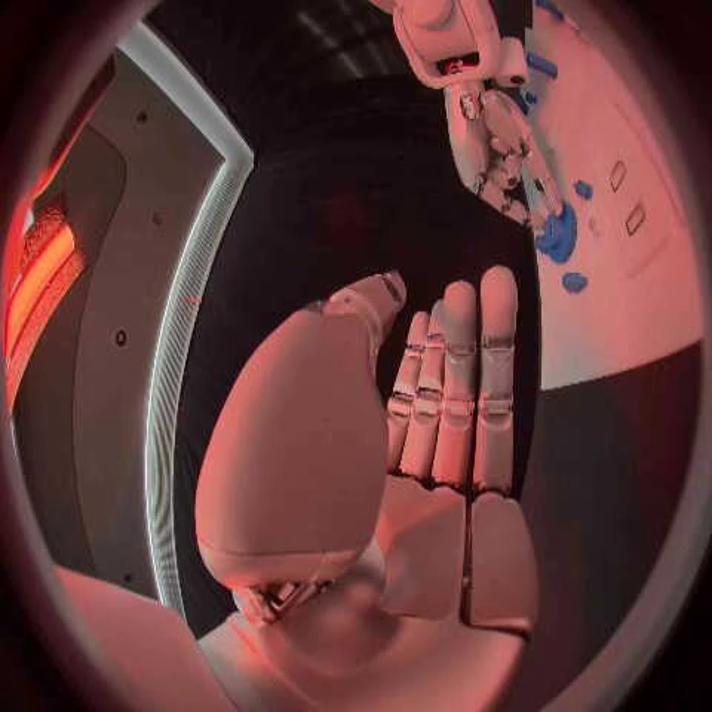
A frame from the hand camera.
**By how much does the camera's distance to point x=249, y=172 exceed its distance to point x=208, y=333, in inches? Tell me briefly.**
How much farther point x=249, y=172 is than point x=208, y=333 from the camera: 13.8 inches.

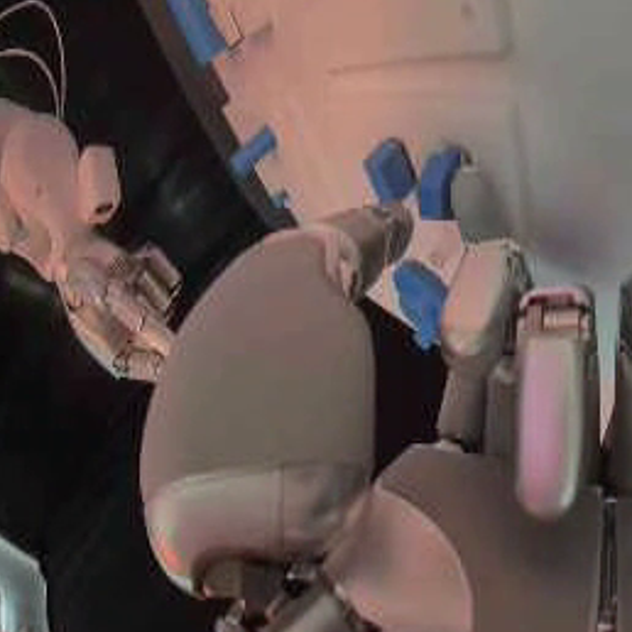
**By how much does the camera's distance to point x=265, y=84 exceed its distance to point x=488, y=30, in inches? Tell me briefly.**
How much farther point x=265, y=84 is than point x=488, y=30 from the camera: 6.0 inches.

